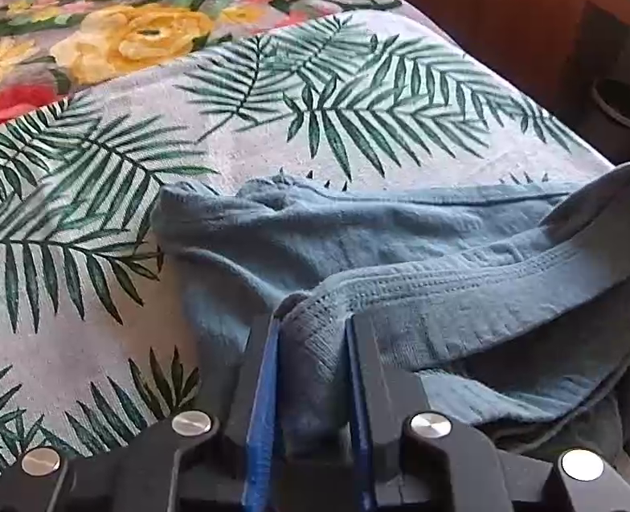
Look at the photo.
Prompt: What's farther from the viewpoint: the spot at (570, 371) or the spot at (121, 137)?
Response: spot at (121, 137)

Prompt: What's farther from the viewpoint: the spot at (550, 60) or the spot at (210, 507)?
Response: spot at (550, 60)

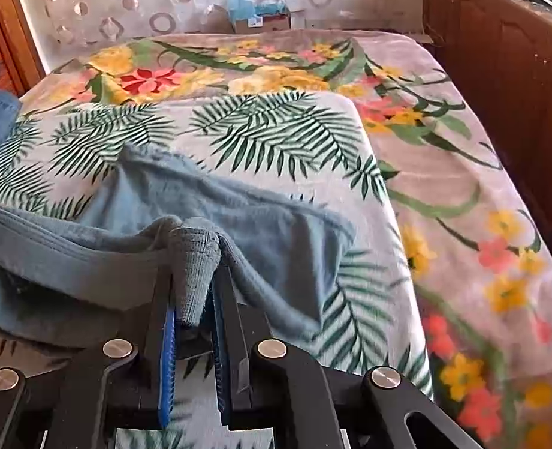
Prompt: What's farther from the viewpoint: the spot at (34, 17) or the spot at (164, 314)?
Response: spot at (34, 17)

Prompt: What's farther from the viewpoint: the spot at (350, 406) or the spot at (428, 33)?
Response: spot at (428, 33)

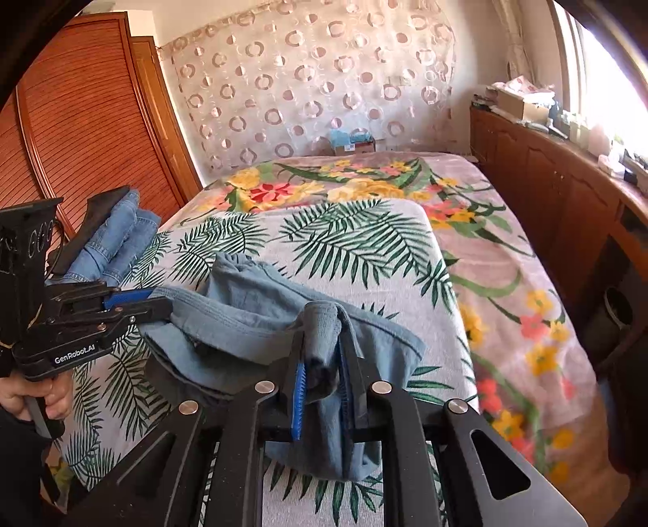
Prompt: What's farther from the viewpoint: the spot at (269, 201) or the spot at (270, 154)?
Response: spot at (270, 154)

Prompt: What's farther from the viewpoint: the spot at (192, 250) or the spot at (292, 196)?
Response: spot at (292, 196)

